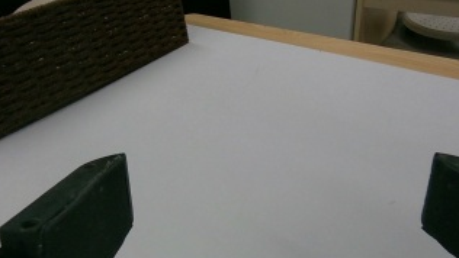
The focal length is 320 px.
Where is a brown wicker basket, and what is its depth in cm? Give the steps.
Pixel: (35, 58)
Edge pixels: (31, 11), (74, 101)
Span in pixels = √((74 - 31)² + (101 - 11)²) = 100 px
True span ≈ 11.8 cm
Distance = focal length · true span / span in pixels = 320 · 11.8 / 100 = 37.8 cm
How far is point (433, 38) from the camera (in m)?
1.794
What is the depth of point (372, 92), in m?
0.377
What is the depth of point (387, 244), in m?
0.228
